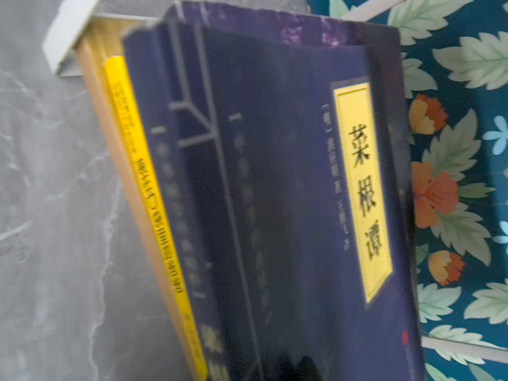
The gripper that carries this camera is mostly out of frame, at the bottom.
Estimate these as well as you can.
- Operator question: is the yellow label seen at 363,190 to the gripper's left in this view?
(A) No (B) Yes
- (A)
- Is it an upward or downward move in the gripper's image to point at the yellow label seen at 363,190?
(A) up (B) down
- (A)
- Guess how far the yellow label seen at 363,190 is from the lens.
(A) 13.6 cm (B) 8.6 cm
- (A)
